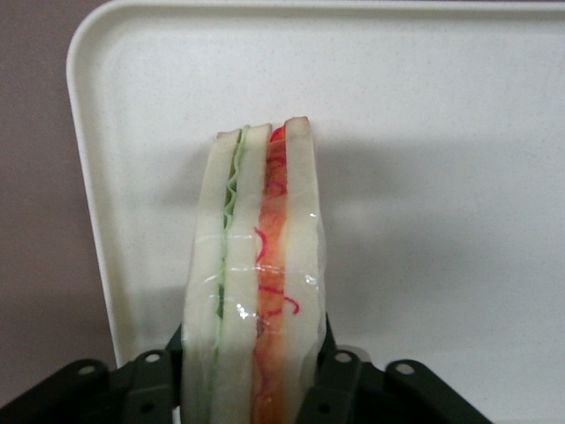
From the viewpoint of this photo, the sandwich near x=257, y=292 is 111 mm away.
The camera's distance to the spot at pixel x=327, y=320 comes out to 139 mm.
In this image, the depth of the spot at pixel x=497, y=207 is roughly 188 mm.
In this image, the depth of the spot at pixel x=306, y=246 is roughly 117 mm.
The distance of the spot at pixel x=497, y=207 from the spot at pixel x=327, y=320 is about 121 mm.
